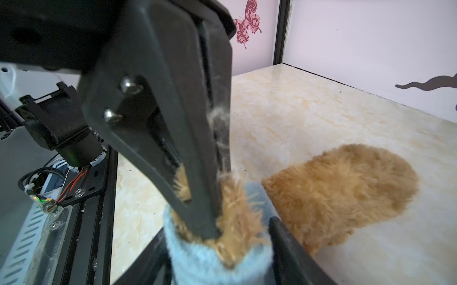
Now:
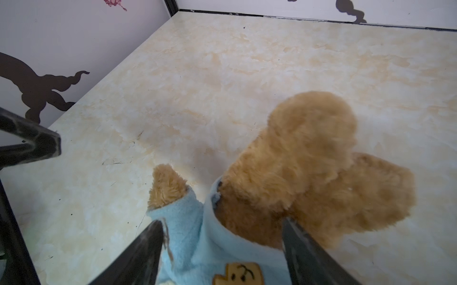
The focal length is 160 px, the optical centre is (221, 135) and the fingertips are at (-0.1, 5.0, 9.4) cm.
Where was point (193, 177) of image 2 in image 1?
[257, 176]
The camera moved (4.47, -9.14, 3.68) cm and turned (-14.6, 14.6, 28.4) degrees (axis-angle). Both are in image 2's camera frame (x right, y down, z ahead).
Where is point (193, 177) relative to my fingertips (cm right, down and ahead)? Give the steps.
Match in image 1: (257, 176)
Lens distortion: small
Without the rotation = (257, 176) rotated by (14.6, -14.6, -28.4) degrees = (221, 124)
Parallax in y = 124 - 177 = -53 px
Pixels from centre = 124 - 135 = -11 px
Depth = (focal length * move down - pixels from centre * move ahead) / parallax = (160 * (-9.14) - (-11) * 3.68) / (-53) = (-1462.4 - (-40.48)) / (-53) = -1421.92 / (-53) = 26.8 cm
Right of the camera ~ -4.7 cm
Down from the camera ~ 6.6 cm
Offset = (right, down, depth) - fingertips = (-4.7, 6.6, 26.8) - (-0.1, 5.0, 9.4) = (-4.6, 1.6, 17.4) cm
Between the fingers? no
